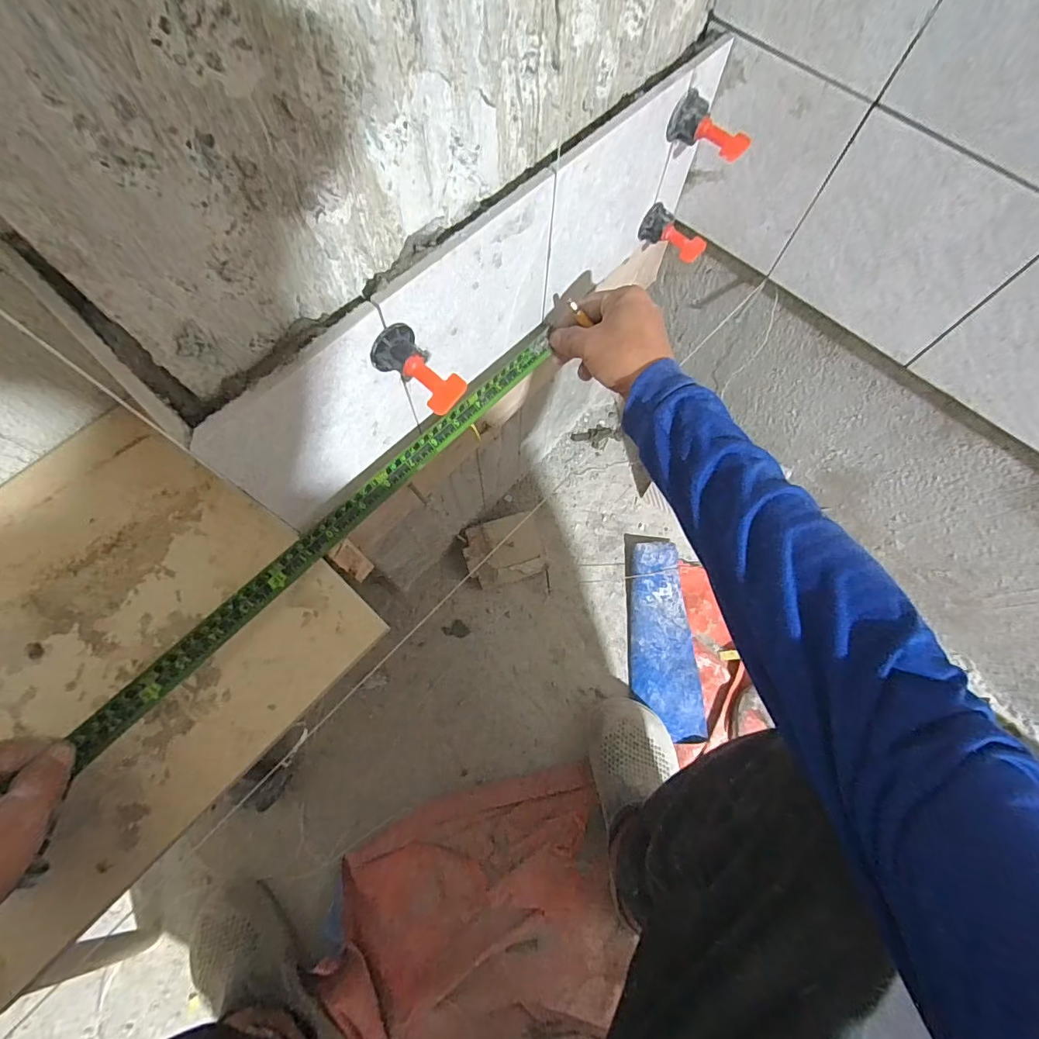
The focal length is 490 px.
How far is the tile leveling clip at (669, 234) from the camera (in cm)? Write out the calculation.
Endpoints: (644, 216), (696, 260)
Physical size: about 6.4 cm
Apparent size = sqrt((696 - 644)^2 + (260 - 216)^2) = 68 px
Depth = focal length * physical size / apparent size = 490 * 6.4 / 68 = 46.1 cm
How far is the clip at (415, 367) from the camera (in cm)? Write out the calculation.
Endpoints: (378, 334), (453, 407)
Physical size: about 6.4 cm
Apparent size = sqrt((453 - 378)^2 + (407 - 334)^2) = 105 px
Depth = focal length * physical size / apparent size = 490 * 6.4 / 105 = 29.9 cm
